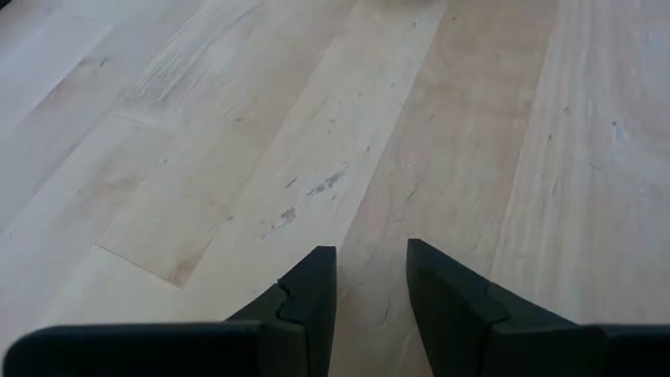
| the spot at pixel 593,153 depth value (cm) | 12 |
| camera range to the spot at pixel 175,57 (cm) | 18 |
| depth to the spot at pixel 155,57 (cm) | 18 |
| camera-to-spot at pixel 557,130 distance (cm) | 12 |
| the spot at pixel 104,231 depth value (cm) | 13 |
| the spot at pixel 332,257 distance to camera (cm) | 9 |
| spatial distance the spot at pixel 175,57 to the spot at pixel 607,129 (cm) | 20 |
